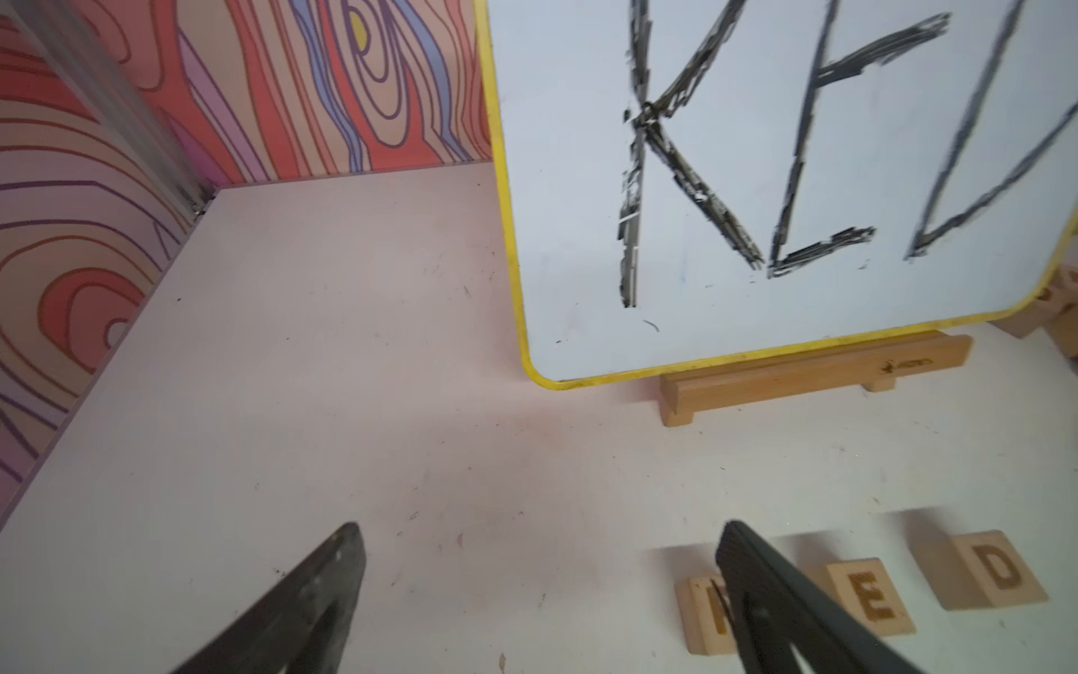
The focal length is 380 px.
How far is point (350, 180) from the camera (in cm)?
46.3
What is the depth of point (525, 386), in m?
0.294
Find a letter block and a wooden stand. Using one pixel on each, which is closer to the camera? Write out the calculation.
Letter block: at (974, 569), depth ~ 19.4 cm
Wooden stand: at (870, 363), depth ~ 23.2 cm
Compare the depths: 19.4 < 23.2
Closer to the camera: letter block
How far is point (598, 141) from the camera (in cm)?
17.9
